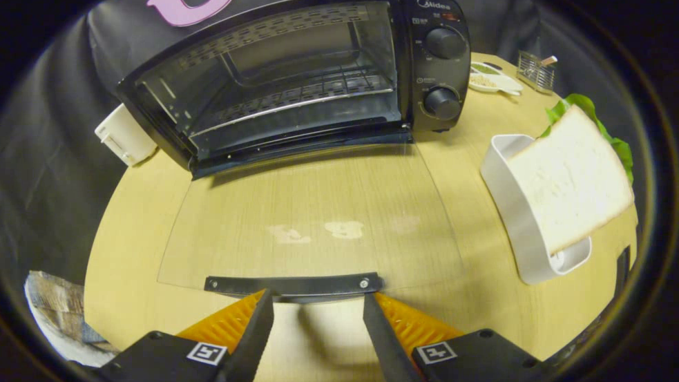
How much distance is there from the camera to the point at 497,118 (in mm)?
268

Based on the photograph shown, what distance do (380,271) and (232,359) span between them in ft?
0.42

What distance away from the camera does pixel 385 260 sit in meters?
0.17

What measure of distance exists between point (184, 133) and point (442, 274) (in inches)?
12.13

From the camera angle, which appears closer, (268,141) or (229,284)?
(229,284)

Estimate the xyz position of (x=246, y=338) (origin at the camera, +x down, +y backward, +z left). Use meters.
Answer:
(0.076, -0.075, 0.041)

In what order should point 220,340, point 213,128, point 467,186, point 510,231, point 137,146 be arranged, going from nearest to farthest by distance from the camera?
1. point 220,340
2. point 510,231
3. point 467,186
4. point 213,128
5. point 137,146

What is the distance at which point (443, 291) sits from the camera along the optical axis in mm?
138

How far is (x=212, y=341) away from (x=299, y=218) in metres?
0.15

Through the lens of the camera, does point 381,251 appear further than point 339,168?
No

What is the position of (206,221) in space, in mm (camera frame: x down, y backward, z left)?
(38, -225, 151)

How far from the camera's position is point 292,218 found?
20.8 centimetres

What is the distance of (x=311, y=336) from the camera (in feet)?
0.43

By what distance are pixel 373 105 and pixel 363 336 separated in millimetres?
240

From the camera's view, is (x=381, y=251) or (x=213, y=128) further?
(x=213, y=128)

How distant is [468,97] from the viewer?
30.8cm

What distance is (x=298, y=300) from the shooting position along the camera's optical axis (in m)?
0.15

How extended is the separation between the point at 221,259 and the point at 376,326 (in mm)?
161

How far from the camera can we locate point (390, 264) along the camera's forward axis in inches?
6.40

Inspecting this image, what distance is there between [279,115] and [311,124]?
3.9cm

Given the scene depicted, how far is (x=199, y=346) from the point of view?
54 millimetres

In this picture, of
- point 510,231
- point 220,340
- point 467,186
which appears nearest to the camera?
point 220,340

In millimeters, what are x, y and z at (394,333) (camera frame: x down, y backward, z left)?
(75, -84, -27)
